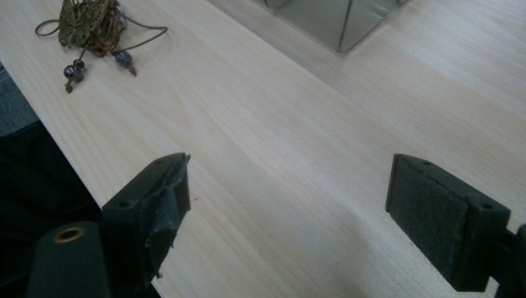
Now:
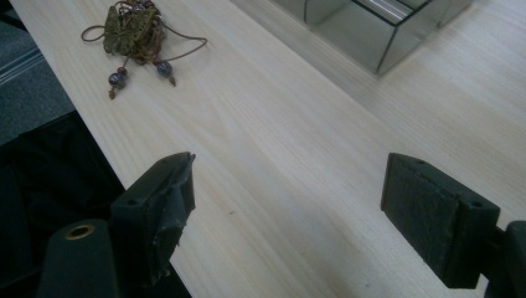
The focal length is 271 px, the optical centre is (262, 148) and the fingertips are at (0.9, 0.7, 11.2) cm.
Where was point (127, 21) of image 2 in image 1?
[82, 12]
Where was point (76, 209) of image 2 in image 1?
[43, 215]
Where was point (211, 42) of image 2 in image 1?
[172, 31]
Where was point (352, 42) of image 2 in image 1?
[314, 23]
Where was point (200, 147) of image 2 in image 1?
[162, 135]
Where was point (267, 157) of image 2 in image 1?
[232, 140]
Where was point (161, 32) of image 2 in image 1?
[119, 22]
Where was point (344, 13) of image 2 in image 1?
out of view
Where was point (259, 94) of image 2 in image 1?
[223, 79]
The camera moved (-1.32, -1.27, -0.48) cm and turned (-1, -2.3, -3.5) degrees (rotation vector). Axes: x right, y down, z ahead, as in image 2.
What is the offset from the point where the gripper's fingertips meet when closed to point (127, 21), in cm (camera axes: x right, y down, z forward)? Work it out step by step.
Same point in image 1: (82, 12)
Lens distortion: small
Without the rotation = (82, 12) rotated by (1, 2.3, 3.5) degrees = (104, -1)
Shift in x = 104 - 127 = -23 px
Pixels from centre = 104 - 262 = -158 px
Depth = (focal length * move right - pixels from centre * move ahead) / shift = (271 * (-1.32) - (-158) * (-0.48)) / (-23) = (-357.72 - 75.84) / (-23) = -433.56 / (-23) = 18.9 cm
Right of the camera ~ -9.5 cm
Down from the camera ~ -9.0 cm
Offset = (right, down, depth) - fingertips = (-9.5, -9.0, 18.9) - (0.9, 0.7, 11.2) = (-10.4, -9.7, 7.7) cm
If I closed now, would that point be between the fingertips? no
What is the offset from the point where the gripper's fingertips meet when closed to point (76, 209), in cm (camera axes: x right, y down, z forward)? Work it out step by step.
Same point in image 1: (43, 215)
Lens distortion: small
Without the rotation = (43, 215) rotated by (1, 2.3, 3.5) degrees = (58, 195)
Shift in x = 58 - 76 = -18 px
Pixels from centre = 58 - 262 = -204 px
Depth = (focal length * move right - pixels from centre * move ahead) / shift = (271 * (-1.32) - (-204) * (-0.48)) / (-18) = (-357.72 - 97.92) / (-18) = -455.64 / (-18) = 25.3 cm
Right of the camera ~ -17.6 cm
Down from the camera ~ 5.7 cm
Offset = (right, down, depth) - fingertips = (-17.6, 5.7, 25.3) - (0.9, 0.7, 11.2) = (-18.5, 5.0, 14.1) cm
If I closed now, would that point be between the fingertips? no
